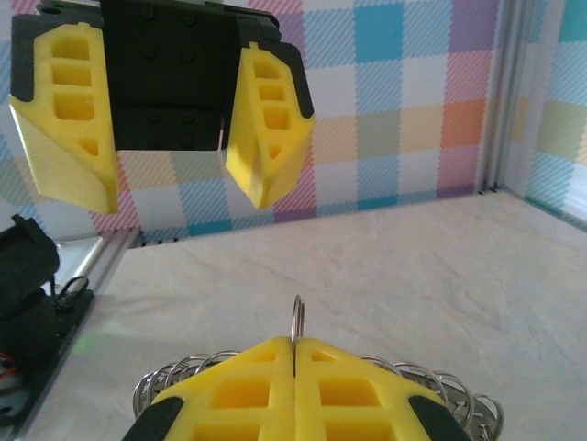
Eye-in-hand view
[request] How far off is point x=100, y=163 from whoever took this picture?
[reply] 10.1 centimetres
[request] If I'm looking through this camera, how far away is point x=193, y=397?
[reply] 6.3 centimetres
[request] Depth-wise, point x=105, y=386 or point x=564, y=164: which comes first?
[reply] point x=105, y=386
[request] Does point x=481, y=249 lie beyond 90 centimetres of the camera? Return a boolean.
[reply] false
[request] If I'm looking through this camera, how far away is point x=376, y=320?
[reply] 40.6 centimetres
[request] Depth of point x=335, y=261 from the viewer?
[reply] 52.3 centimetres
